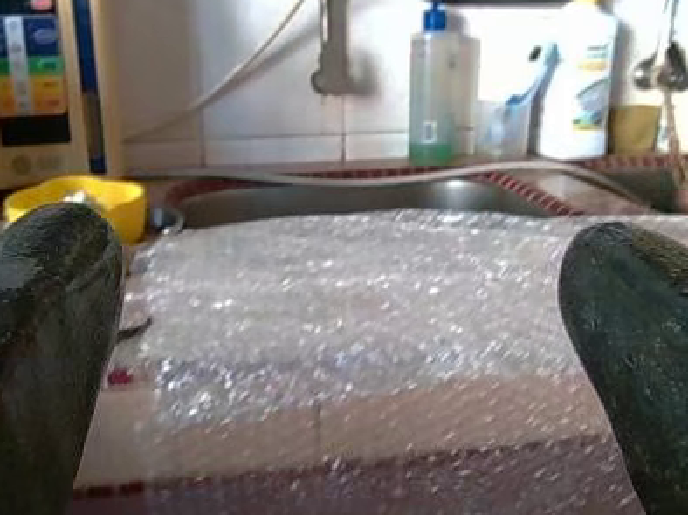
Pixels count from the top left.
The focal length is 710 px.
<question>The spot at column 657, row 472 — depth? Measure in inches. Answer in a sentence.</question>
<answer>It's about 3.2 inches away.</answer>
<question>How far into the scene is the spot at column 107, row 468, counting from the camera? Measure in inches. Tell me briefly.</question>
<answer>Somewhere near 16.4 inches.</answer>
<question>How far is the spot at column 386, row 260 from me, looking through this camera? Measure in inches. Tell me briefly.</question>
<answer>19.3 inches from the camera.</answer>
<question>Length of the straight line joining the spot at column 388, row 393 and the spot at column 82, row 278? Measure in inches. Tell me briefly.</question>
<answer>Close to 13.7 inches.</answer>
